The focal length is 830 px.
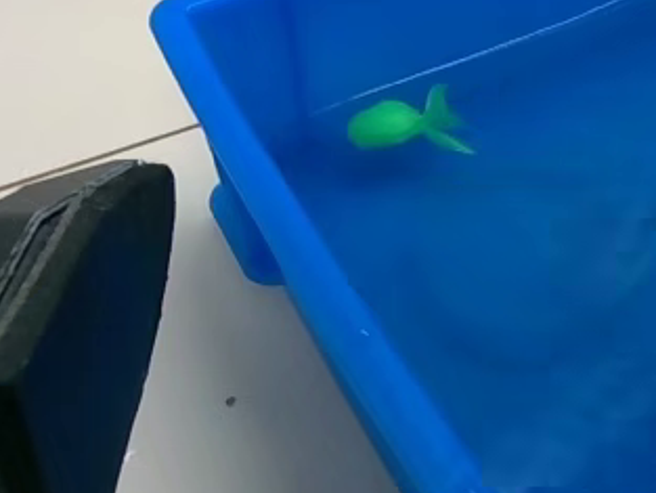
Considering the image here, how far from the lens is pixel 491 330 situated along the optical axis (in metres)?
0.219

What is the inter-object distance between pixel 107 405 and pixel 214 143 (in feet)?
0.402

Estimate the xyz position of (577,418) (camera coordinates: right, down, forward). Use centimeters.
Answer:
(6.1, 4.2, 20.1)

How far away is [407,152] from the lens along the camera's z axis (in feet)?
0.866

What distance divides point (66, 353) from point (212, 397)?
156mm

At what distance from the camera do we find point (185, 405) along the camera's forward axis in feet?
0.728

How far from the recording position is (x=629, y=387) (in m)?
0.203

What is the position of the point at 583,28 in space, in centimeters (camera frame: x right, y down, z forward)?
(9.2, -7.9, 28.5)

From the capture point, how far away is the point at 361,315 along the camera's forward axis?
0.508ft

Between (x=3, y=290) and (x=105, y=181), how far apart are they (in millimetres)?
18

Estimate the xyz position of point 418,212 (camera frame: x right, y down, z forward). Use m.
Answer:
(0.027, -0.010, 0.248)

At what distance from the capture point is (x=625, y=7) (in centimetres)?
29.0

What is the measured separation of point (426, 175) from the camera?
0.845 feet

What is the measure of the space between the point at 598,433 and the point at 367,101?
12.7 centimetres

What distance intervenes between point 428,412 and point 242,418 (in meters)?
0.088

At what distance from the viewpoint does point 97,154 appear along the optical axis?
281mm

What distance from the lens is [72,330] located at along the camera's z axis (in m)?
0.071

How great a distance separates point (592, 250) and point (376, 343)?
0.107m
